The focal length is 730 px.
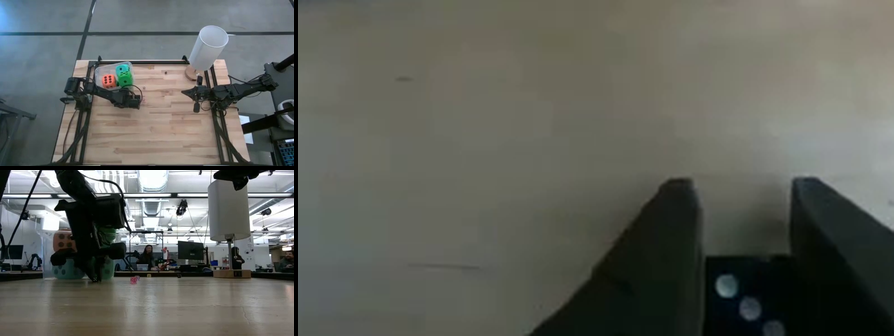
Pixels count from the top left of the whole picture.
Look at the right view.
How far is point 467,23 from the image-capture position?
112 mm

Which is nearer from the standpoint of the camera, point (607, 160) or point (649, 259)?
point (649, 259)

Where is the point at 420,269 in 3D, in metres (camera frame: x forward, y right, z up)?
(0.110, -0.025, -0.014)

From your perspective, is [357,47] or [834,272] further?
[357,47]

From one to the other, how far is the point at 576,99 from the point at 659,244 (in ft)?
0.116

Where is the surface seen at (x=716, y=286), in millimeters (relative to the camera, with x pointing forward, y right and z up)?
(100, 16, -16)

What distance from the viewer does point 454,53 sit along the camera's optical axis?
0.111m

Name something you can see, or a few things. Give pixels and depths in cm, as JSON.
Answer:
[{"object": "small black die", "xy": [742, 312], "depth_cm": 9.9}]

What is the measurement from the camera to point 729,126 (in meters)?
0.110

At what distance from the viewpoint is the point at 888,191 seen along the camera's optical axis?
0.109 m

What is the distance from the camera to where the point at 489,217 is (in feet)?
0.361

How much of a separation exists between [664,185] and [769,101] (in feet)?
0.071

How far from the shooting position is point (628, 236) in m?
0.086

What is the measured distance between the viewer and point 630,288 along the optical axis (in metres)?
0.073

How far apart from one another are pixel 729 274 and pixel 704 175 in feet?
0.054

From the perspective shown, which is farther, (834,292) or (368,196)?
(368,196)

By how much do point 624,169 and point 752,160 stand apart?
1.9 centimetres

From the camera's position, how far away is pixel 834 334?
0.079 meters
